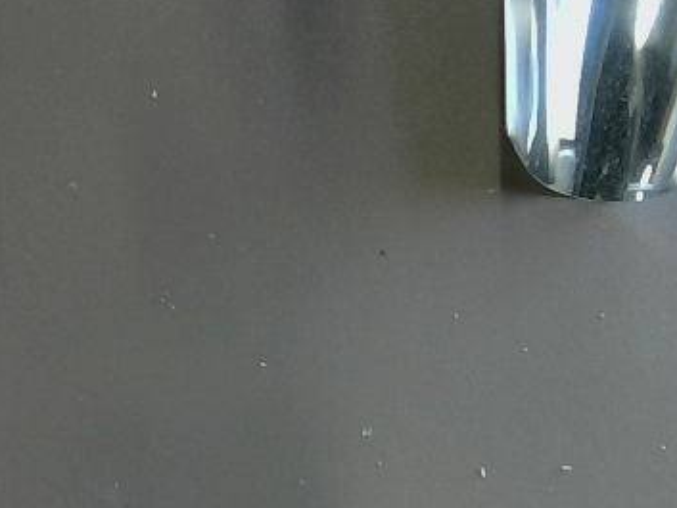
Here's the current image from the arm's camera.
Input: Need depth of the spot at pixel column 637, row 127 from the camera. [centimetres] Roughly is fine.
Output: 30 cm
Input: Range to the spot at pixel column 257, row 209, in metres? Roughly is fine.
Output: 0.32 m
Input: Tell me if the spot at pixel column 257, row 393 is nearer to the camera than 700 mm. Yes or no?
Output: yes
